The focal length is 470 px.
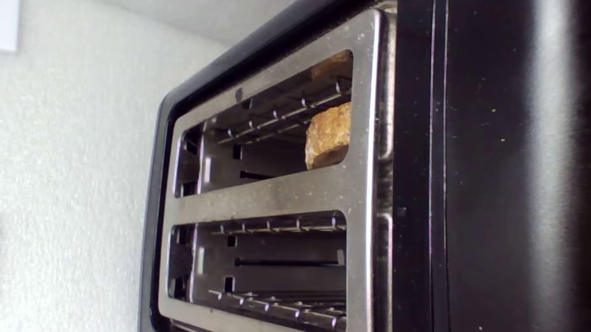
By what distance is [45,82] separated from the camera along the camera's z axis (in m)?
0.396

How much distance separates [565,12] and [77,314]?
348 millimetres

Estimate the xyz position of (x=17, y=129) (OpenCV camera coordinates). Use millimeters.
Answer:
(-209, -27, 369)

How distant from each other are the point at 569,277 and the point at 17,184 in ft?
1.185

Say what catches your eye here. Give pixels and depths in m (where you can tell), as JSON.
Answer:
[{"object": "bread", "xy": [328, 134]}, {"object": "toaster", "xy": [538, 200], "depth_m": 0.116}]

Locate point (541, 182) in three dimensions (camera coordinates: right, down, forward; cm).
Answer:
(6.0, 0.4, 11.6)

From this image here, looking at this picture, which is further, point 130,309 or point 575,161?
point 130,309

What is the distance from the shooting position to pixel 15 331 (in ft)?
1.053

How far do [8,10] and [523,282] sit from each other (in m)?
0.424

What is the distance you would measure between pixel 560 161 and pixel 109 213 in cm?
34.4

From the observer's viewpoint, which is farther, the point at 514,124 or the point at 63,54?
the point at 63,54

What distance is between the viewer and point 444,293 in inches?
5.23

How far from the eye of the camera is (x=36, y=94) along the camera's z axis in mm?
388

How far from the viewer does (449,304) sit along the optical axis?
0.432ft

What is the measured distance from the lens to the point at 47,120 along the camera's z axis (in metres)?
0.384

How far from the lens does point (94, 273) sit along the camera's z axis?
1.188ft

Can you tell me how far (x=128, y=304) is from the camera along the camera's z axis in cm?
36.7
